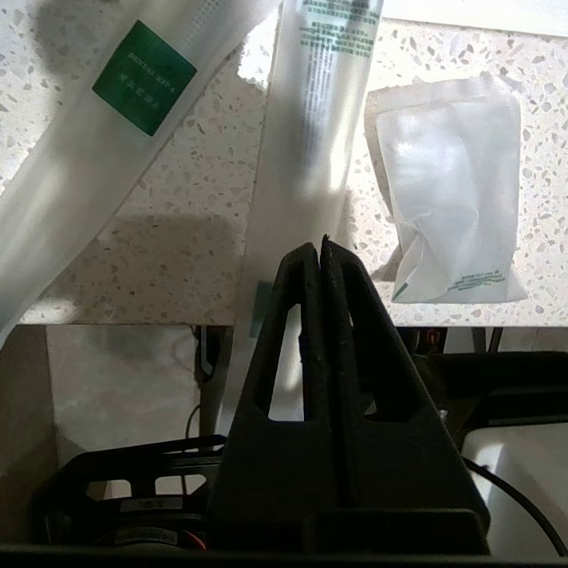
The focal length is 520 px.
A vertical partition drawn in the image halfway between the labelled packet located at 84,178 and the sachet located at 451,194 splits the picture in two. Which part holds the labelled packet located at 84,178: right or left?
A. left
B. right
A. left
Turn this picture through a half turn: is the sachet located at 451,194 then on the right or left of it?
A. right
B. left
B. left
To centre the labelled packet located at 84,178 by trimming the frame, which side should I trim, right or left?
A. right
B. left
A. right
